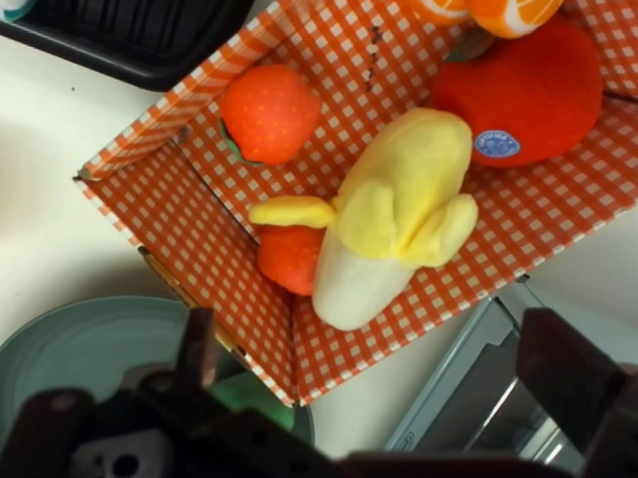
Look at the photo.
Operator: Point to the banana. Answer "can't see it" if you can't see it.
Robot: (x=391, y=200)
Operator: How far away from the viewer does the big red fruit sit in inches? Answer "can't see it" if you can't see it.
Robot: approx. 11 inches
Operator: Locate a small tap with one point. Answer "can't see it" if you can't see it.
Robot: can't see it
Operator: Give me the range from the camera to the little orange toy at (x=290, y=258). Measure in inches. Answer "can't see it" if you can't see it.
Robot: approx. 13 inches
